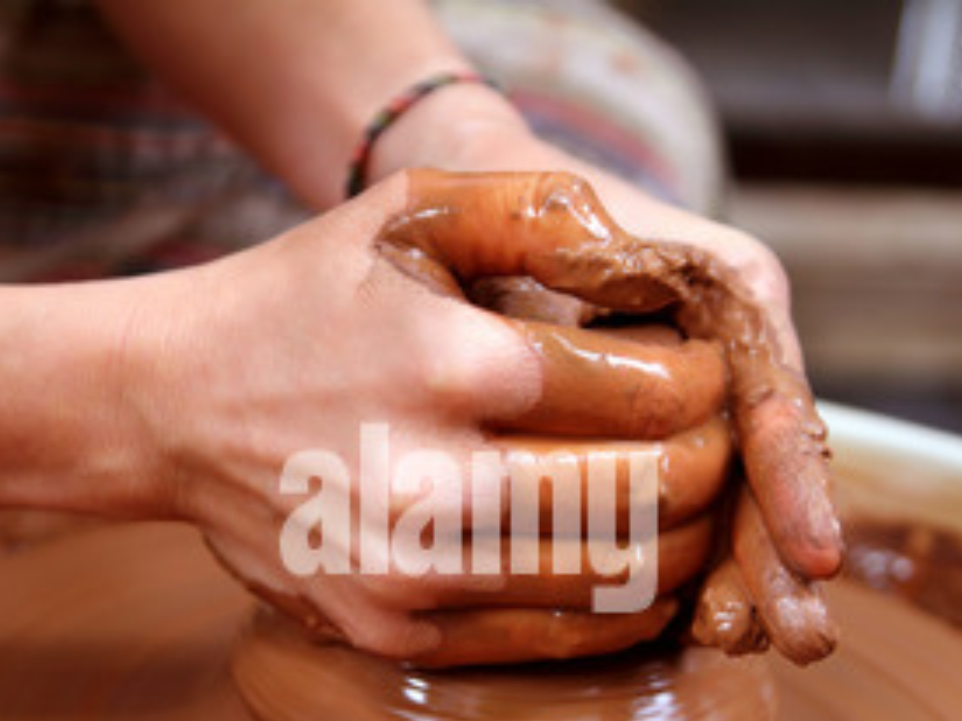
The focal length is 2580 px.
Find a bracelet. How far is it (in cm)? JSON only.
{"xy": [393, 117], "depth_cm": 75.3}
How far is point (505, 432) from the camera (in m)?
0.56
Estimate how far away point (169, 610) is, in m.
0.69
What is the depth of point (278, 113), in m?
0.81
